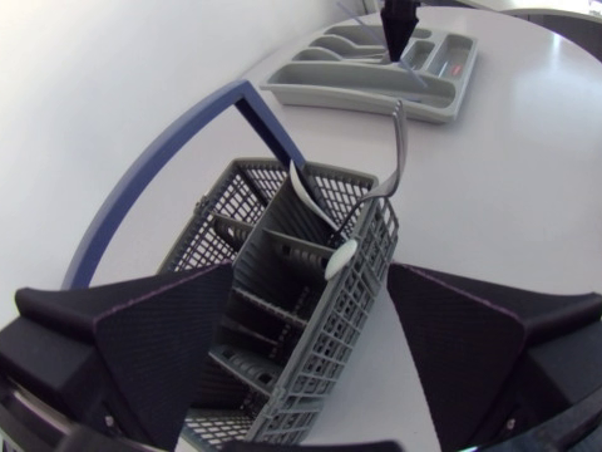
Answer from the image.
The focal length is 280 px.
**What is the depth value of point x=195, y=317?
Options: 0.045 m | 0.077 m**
0.077 m

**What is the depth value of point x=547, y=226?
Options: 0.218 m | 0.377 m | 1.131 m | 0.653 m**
0.218 m

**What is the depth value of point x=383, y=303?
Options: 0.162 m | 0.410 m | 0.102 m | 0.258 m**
0.258 m

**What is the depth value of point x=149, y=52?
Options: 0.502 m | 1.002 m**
0.502 m

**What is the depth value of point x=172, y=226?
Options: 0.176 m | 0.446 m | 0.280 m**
0.446 m

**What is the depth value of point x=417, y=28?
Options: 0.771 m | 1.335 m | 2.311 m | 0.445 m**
0.445 m

